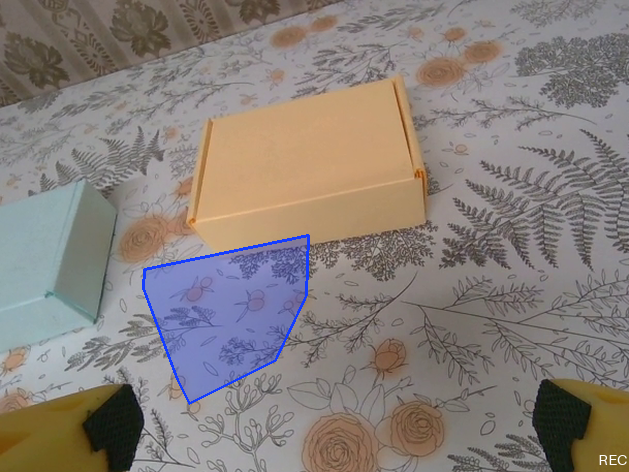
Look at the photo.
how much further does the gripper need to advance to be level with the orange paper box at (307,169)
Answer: approx. 7.3 in
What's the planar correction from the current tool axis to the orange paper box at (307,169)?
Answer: left 0.6 in / up 0.3 in
